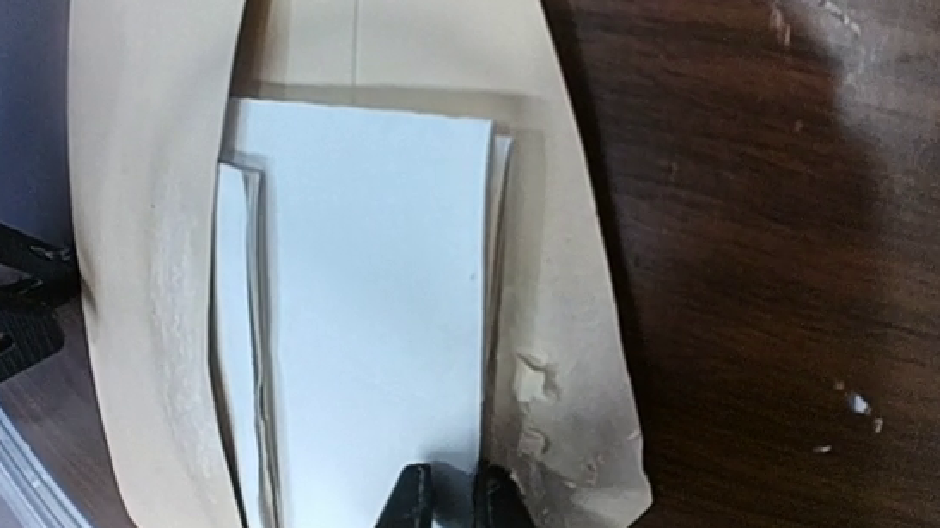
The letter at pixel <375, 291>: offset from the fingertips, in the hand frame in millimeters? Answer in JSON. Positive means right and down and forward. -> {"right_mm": -13, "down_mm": -33, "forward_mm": 17}
